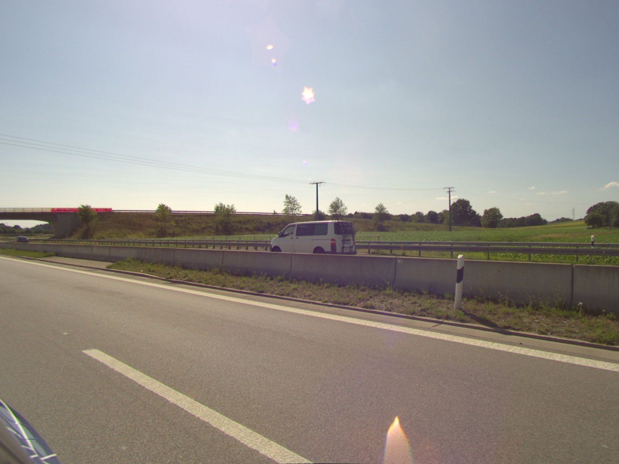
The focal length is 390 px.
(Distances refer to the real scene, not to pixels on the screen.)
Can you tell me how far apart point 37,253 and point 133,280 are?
73.3ft

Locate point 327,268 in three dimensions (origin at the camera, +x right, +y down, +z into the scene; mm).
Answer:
(500, 950, 10231)

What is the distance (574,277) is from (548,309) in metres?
0.72

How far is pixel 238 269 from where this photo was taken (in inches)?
506

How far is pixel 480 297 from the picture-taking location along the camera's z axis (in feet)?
23.8

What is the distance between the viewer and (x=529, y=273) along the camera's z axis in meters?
6.94

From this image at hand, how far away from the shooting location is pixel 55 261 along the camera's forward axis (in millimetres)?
23280

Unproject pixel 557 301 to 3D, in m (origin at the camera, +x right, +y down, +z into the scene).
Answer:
(4.24, 1.14, 6.44)

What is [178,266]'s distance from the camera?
1510cm

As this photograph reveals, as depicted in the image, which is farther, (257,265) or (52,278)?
(52,278)

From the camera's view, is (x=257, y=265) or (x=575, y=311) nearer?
(x=575, y=311)

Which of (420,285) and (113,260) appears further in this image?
(113,260)

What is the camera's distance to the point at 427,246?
72.0 feet

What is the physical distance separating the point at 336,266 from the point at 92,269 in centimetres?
1299

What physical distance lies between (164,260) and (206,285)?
5491 mm

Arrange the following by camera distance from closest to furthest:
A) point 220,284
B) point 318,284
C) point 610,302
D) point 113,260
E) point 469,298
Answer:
point 610,302
point 469,298
point 318,284
point 220,284
point 113,260

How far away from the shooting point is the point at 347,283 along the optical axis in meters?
9.53

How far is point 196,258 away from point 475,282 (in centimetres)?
1051

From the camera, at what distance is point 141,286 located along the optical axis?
11.8 metres

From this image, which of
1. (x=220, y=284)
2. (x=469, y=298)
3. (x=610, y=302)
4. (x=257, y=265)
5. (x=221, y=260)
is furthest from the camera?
(x=221, y=260)

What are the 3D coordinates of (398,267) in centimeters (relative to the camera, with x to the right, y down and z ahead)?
(205, 78, 877)

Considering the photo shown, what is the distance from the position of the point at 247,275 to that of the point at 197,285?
1.54m

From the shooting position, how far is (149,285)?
1187 centimetres
